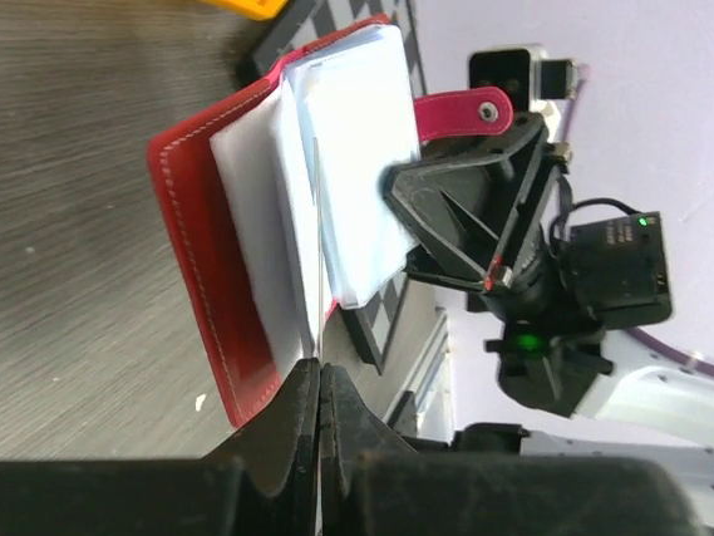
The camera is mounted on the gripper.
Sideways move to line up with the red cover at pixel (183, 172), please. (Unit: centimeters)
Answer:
3.4 to the left
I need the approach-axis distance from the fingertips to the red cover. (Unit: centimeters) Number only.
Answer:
3.4
